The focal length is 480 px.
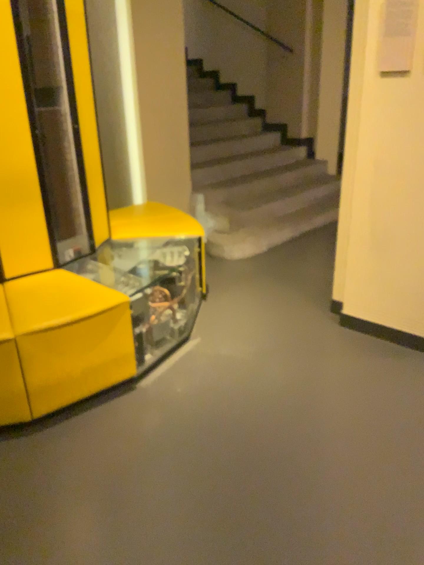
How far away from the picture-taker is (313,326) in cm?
288

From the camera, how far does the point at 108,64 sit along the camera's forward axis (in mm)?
3641

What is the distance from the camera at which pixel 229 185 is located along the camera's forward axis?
15.8ft

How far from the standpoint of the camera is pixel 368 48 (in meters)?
2.28

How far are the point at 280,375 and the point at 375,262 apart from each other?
2.68ft

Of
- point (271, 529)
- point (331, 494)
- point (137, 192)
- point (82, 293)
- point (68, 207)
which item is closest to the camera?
point (271, 529)

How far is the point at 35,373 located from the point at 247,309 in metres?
1.50

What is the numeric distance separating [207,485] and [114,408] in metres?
0.64

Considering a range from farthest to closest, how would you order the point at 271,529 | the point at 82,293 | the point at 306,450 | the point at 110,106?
1. the point at 110,106
2. the point at 82,293
3. the point at 306,450
4. the point at 271,529

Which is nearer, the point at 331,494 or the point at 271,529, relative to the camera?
the point at 271,529

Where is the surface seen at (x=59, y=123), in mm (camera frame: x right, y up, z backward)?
(-763, 770, -2402)

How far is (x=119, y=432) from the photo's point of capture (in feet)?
6.76

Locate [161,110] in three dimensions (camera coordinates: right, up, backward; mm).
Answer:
(-405, 1349, -3873)

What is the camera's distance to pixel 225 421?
211 centimetres

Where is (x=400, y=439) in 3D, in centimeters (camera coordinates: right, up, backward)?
(78, -68, -198)

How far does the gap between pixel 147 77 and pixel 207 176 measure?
4.16 ft

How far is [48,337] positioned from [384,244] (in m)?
1.74

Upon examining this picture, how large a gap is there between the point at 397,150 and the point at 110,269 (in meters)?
1.60

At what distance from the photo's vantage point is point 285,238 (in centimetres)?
434

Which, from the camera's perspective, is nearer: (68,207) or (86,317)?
(86,317)

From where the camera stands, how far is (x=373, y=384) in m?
2.32

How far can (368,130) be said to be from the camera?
2387 millimetres
